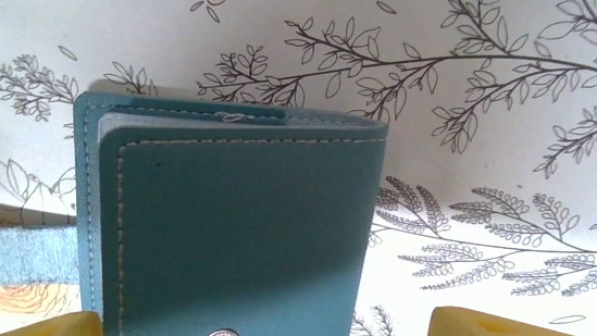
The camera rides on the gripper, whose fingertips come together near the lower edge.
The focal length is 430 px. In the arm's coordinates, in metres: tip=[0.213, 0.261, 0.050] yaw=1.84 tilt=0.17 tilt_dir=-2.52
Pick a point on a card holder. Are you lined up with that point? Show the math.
Card holder: pixel (223, 226)
Going straight down, the gripper lands at: (268, 312)
Offset right in the image ≈ -0.009 m
Offset up in the image ≈ 0.023 m
Image right, in the arm's axes = (cos(yaw), sin(yaw)) = (cos(1.84), sin(1.84)) = (-0.266, 0.964)
Image up, in the arm's axes = (-sin(yaw), cos(yaw)) = (-0.964, -0.266)
Move = offset right × image right + offset up × image up = -0.009 × (-0.266, 0.964) + 0.023 × (-0.964, -0.266) = (-0.020, -0.015) m
New position = tip + move = (0.213, 0.261) + (-0.020, -0.015) = (0.193, 0.246) m
Length of the move = √((-0.020)² + (-0.015)²) = 0.025 m
Lined up (within 0.02 m)? 0.025 ≥ 0.02, so no
